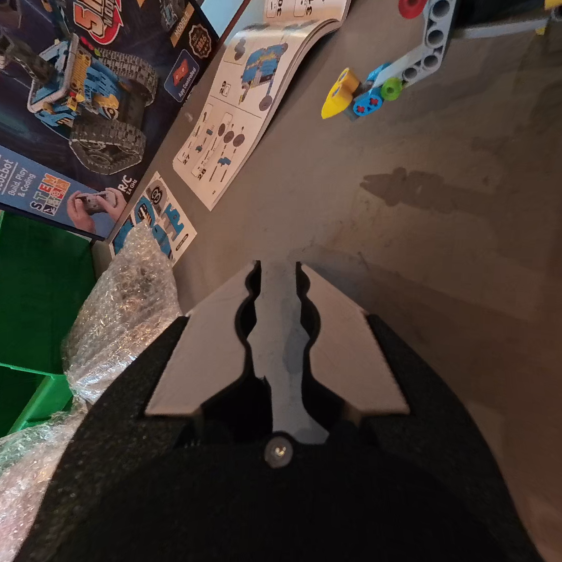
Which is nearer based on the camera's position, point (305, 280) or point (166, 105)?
point (305, 280)

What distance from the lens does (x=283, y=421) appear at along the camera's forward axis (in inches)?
5.52

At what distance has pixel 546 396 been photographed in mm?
87

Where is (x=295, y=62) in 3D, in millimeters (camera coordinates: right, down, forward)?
(12, -175, 207)

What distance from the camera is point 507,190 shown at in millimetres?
112

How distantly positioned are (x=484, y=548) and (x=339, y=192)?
16.0 centimetres

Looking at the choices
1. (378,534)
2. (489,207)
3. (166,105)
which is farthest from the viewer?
(166,105)

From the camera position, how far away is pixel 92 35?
27.0 centimetres

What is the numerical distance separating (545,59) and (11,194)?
1.509 ft

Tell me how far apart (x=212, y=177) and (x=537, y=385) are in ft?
0.874

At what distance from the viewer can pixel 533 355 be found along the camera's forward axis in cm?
9.1

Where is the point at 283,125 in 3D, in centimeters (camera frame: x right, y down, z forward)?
(0.3, -13.0, 21.5)

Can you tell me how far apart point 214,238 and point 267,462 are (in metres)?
0.201

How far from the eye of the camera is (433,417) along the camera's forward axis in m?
0.061

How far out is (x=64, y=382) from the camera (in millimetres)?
227

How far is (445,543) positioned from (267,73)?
289 millimetres

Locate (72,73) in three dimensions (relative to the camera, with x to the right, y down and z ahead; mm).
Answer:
(-219, -218, 275)

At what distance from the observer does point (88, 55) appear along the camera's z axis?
0.904 feet

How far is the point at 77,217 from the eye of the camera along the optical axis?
1.125ft

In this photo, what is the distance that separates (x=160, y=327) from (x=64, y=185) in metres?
0.263

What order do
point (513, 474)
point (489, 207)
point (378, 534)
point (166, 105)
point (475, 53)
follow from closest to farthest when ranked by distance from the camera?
point (378, 534) < point (513, 474) < point (489, 207) < point (475, 53) < point (166, 105)

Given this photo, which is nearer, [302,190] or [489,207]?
[489,207]

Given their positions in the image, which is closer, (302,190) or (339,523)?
(339,523)
